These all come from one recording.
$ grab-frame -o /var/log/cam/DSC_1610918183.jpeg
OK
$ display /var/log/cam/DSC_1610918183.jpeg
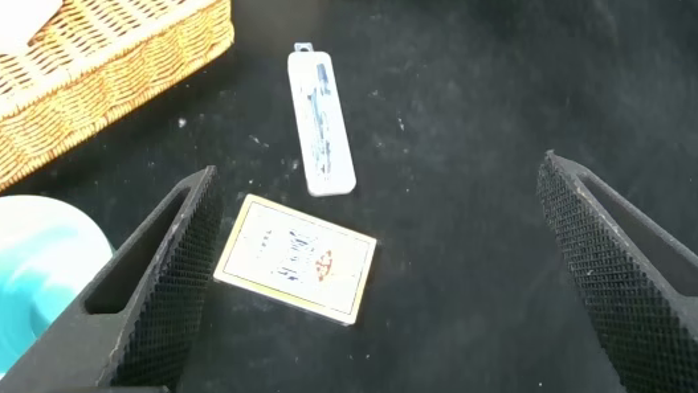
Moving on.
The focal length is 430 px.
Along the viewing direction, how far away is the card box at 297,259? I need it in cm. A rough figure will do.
29 cm

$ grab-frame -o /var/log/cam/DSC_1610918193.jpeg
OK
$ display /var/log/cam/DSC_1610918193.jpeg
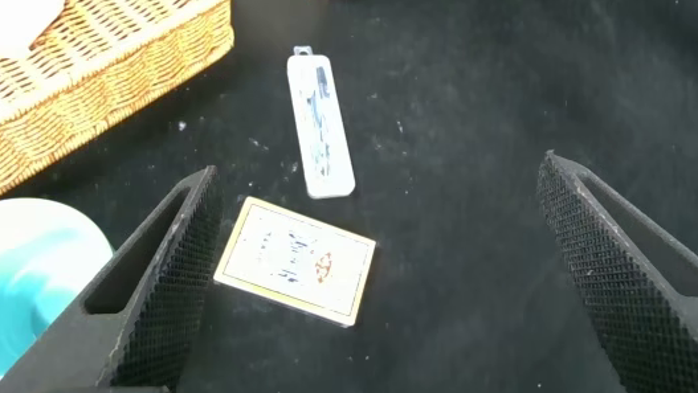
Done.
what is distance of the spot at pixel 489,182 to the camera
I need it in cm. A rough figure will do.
37 cm

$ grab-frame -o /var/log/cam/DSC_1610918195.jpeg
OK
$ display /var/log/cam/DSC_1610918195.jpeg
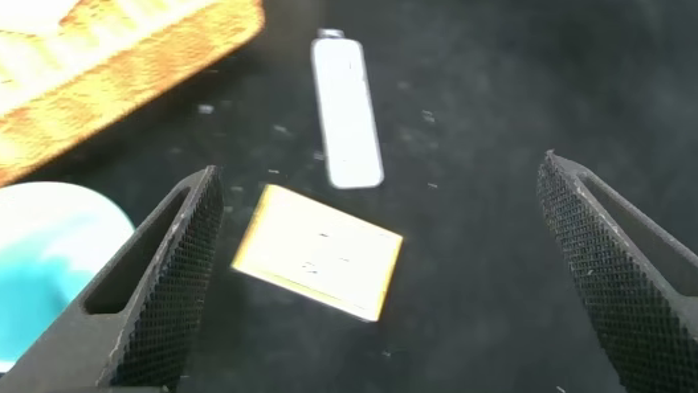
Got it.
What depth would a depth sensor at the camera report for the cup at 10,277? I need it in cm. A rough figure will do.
22 cm

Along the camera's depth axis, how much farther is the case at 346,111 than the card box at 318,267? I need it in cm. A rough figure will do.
5 cm

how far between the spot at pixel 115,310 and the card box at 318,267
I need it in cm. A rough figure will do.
21 cm

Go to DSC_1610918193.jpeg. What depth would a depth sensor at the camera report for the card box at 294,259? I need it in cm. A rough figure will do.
29 cm

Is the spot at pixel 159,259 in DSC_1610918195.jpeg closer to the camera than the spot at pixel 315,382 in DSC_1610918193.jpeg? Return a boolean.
true

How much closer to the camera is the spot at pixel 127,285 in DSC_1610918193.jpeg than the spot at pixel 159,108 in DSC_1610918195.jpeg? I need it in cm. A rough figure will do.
23 cm

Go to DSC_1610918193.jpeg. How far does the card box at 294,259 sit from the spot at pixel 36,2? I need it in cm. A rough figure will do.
26 cm

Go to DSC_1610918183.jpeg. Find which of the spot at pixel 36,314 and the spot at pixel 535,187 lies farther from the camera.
the spot at pixel 535,187

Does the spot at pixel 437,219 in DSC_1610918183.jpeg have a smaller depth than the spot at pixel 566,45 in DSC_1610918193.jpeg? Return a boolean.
true

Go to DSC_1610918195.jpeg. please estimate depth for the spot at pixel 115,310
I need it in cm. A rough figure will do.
8 cm

